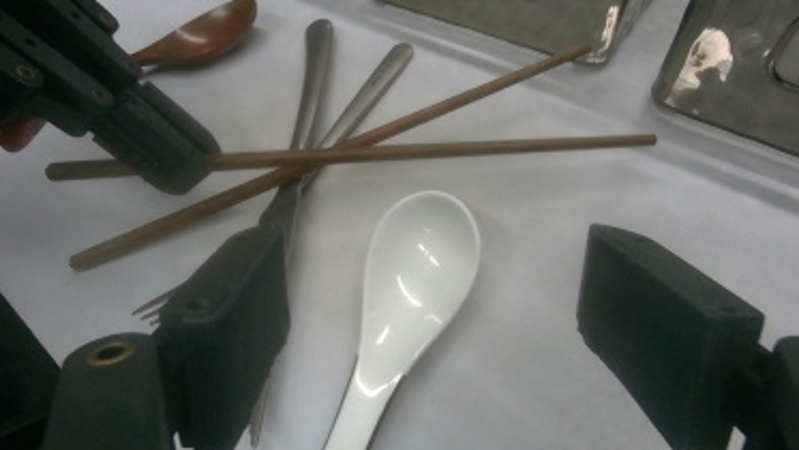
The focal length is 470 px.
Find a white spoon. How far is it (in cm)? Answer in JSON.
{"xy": [425, 245], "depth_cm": 17.8}
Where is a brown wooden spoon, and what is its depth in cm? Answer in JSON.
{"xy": [213, 33], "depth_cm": 27.4}
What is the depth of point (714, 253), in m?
0.175
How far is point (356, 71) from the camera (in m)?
0.258
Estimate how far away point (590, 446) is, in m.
0.148
